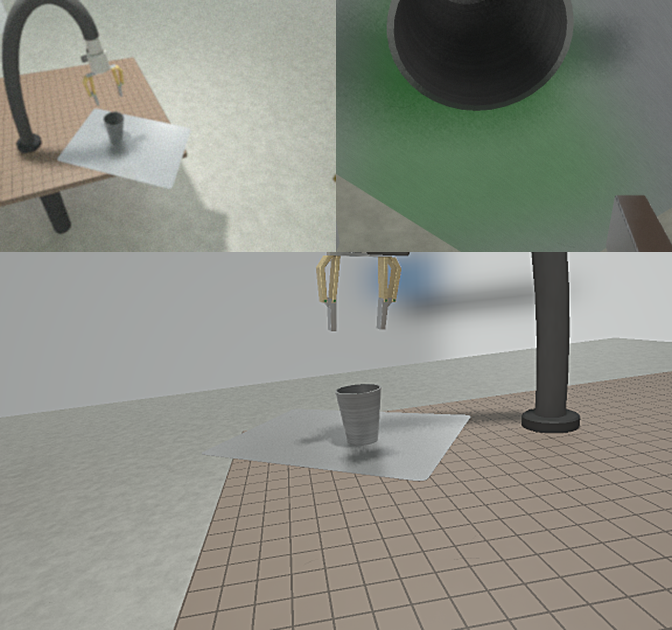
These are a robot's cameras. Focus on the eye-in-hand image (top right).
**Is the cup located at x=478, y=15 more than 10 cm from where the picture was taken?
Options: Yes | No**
Yes

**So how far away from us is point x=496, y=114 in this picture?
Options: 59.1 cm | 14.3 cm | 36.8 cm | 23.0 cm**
36.8 cm

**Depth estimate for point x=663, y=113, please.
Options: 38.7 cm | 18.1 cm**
38.7 cm

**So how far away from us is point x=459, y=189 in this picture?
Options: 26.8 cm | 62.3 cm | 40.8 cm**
40.8 cm

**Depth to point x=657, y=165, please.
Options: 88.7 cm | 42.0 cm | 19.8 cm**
42.0 cm

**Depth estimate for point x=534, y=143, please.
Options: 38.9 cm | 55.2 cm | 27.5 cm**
38.9 cm

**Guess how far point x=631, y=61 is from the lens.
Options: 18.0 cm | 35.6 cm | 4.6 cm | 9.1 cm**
35.6 cm

